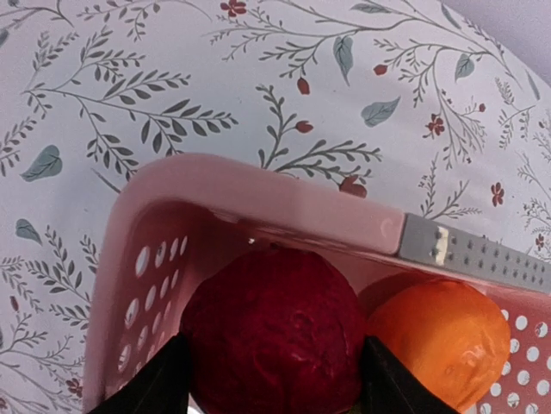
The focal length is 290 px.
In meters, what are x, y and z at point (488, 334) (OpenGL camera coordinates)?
(0.095, -0.058, -0.096)

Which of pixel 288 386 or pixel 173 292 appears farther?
pixel 173 292

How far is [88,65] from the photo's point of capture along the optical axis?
0.446ft

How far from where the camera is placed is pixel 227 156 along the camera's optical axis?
0.473 ft

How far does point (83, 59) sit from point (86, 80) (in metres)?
0.016

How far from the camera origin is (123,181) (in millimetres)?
137

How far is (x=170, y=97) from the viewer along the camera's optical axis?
0.142 metres

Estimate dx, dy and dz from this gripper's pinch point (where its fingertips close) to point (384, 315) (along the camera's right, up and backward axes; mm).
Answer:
(48, 4, -20)

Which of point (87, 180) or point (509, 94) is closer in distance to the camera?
point (87, 180)

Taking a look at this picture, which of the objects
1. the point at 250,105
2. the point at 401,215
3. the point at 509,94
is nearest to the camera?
the point at 401,215

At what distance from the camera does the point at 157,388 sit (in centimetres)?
6.4

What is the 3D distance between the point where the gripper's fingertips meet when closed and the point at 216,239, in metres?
0.063

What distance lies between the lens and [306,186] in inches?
2.48

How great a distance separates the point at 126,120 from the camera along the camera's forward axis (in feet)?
0.454

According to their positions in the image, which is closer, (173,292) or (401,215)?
(401,215)

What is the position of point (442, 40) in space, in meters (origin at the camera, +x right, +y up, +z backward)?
(0.123, 0.118, -0.166)

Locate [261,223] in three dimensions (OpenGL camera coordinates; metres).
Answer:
(-0.003, -0.005, -0.068)

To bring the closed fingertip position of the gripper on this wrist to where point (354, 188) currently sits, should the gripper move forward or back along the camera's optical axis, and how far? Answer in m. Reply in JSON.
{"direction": "forward", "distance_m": 0.058}

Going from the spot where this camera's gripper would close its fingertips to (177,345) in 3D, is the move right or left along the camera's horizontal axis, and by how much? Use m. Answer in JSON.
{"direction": "left", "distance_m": 0.031}

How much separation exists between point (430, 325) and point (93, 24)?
0.239 m

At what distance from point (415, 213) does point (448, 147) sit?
5.1 centimetres

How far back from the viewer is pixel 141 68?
0.460 feet

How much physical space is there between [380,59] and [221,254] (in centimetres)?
14.6

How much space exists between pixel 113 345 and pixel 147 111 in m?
0.118

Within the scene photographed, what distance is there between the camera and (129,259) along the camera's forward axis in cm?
6.2

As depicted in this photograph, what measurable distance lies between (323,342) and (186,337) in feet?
0.147

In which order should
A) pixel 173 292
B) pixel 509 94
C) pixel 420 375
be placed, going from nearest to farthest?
pixel 420 375 → pixel 173 292 → pixel 509 94
